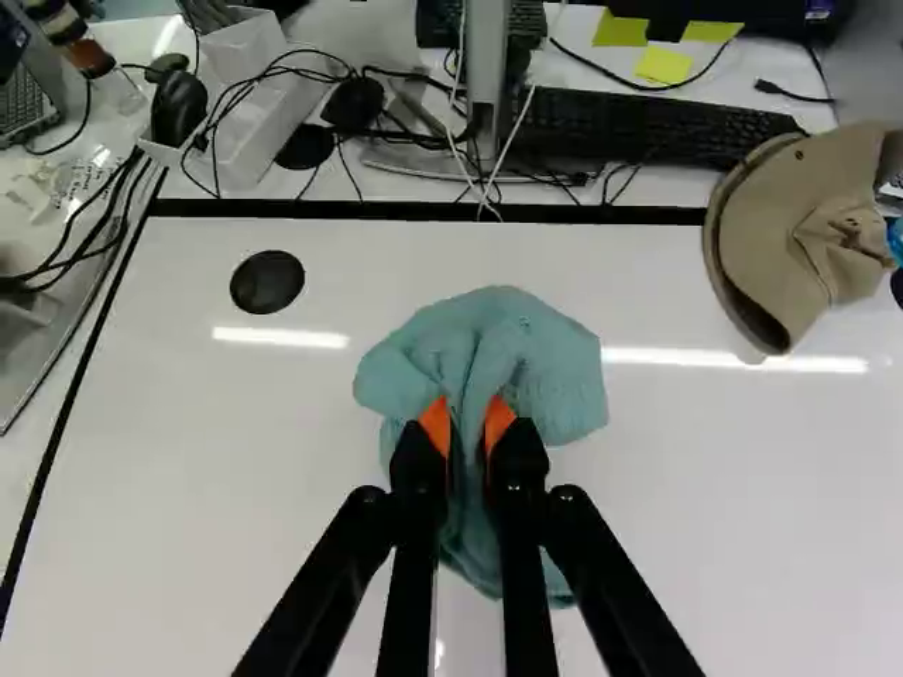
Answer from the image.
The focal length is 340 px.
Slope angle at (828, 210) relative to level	6 deg
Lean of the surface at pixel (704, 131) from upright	88 deg
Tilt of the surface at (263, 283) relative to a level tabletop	0 deg
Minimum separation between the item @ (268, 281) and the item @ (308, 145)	13.0 centimeters
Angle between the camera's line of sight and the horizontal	68 deg
